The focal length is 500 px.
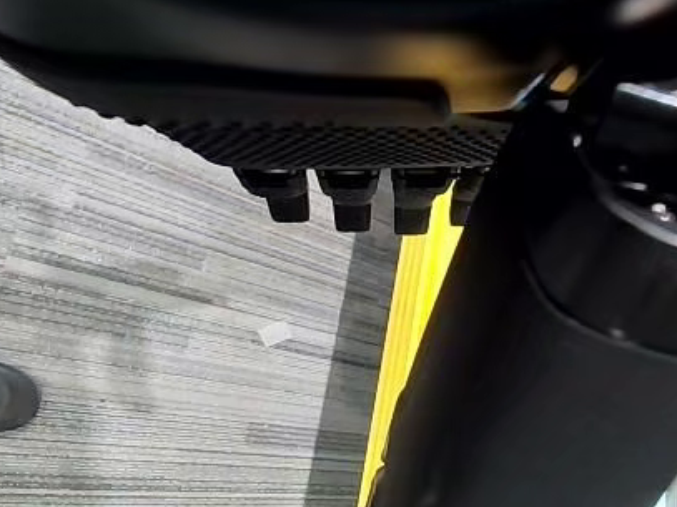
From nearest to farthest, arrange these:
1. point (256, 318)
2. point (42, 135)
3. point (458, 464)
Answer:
point (458, 464), point (42, 135), point (256, 318)

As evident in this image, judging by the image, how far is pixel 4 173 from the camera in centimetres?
56.5

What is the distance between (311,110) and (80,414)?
615 mm

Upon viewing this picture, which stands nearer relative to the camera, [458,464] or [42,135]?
[458,464]

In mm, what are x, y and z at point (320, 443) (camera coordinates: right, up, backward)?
(-24, -274, -728)

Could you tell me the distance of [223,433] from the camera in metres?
0.66

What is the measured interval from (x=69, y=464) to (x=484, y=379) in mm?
626

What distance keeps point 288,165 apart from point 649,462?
0.257 feet

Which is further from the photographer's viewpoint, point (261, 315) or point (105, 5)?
point (261, 315)

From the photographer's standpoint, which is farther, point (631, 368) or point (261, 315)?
point (261, 315)

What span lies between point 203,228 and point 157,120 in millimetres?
602

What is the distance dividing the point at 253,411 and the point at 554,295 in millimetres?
669

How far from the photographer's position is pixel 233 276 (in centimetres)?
67.6

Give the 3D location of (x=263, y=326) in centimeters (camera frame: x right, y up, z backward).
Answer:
(-9.8, -10.0, -69.4)

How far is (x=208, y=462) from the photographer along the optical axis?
2.122ft

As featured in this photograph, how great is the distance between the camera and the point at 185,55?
0.184 ft

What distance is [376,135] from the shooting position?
80 millimetres

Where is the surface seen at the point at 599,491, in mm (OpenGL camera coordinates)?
(37, -34, -68)

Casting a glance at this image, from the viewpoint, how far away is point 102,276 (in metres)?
0.60

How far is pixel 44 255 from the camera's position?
0.57 metres

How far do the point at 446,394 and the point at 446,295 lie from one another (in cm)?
1.5

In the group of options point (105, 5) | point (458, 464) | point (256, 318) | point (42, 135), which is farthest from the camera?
point (256, 318)

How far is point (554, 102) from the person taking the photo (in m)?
0.06
